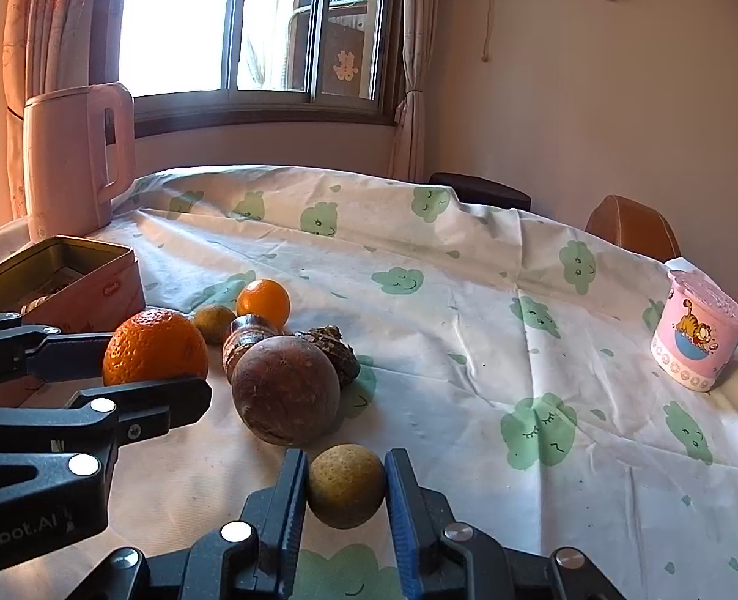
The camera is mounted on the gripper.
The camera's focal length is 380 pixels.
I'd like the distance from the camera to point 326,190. 425 mm
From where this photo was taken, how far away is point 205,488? 133 mm
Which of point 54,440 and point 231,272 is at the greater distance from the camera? point 231,272
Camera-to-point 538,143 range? 2076 mm
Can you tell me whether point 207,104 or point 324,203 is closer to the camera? point 324,203
